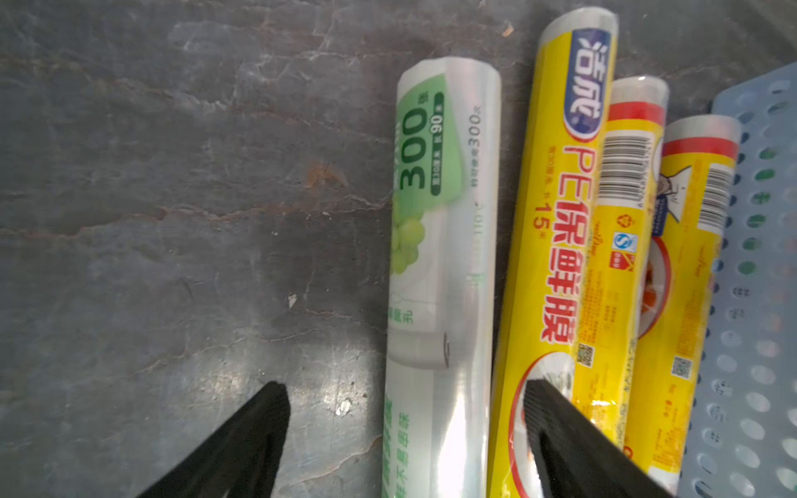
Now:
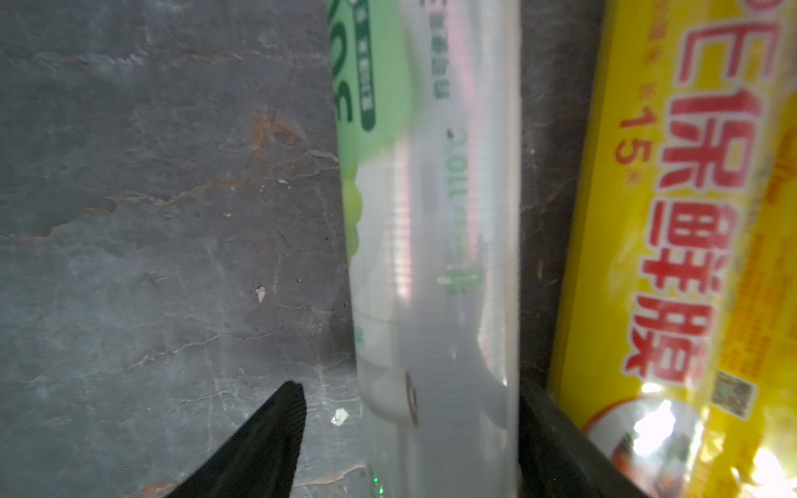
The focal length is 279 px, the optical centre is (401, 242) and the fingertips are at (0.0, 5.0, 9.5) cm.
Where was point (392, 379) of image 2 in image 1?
[433, 339]
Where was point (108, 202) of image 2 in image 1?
[159, 211]
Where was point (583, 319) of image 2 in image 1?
[519, 312]
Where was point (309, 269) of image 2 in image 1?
[336, 281]
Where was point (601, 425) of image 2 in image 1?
[532, 372]
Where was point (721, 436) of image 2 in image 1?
[581, 378]
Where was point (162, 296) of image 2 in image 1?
[193, 300]
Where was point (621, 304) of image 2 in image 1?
[538, 301]
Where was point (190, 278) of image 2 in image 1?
[227, 284]
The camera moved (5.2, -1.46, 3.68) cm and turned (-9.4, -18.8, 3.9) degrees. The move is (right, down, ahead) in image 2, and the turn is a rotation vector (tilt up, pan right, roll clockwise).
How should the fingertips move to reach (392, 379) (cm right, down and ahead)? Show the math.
Same point in image 1: (433, 339)
Lens distortion: small
Without the rotation = (433, 339) rotated by (9.4, 18.8, -3.9) degrees = (535, 291)
Parallax in x = 535 - 392 = 143 px
Pixels from centre = 535 - 401 = 134 px
Depth = (focal length × move right - pixels from centre × move ahead) / parallax = (279 × 5.2 - 134 × 3.68) / 143 = (1450.8 - 493.12) / 143 = 957.68 / 143 = 6.7 cm
Right of the camera ≈ -0.2 cm
Down from the camera ≈ 3.1 cm
Offset = (right, down, depth) - fingertips = (-0.2, 3.1, 6.7) - (0.0, 5.0, 9.5) = (-0.2, -1.9, -2.8) cm
If I closed now, would that point be between the fingertips? no
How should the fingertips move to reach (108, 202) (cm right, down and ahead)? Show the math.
Same point in image 1: (159, 211)
Lens distortion: small
Without the rotation = (159, 211) rotated by (9.4, 18.8, -3.9) degrees = (281, 185)
Parallax in x = 281 - 108 = 173 px
Pixels from centre = 281 - 401 = -120 px
Depth = (focal length × move right - pixels from centre × move ahead) / parallax = (279 × 5.2 - (-120) × 3.68) / 173 = (1450.8 - (-441.6)) / 173 = 1892.4 / 173 = 10.9 cm
Right of the camera = (x - centre x) × depth / focal length = (108 - 401) × 10.9 / 279 = -11.4 cm
Down from the camera = (y - centre y) × depth / focal length = (202 - 242) × 10.9 / 279 = -1.6 cm
Offset = (right, down, depth) - fingertips = (-11.4, -1.6, 10.9) - (0.0, 5.0, 9.5) = (-11.4, -6.6, 1.4) cm
If I closed now, would that point be between the fingertips? no
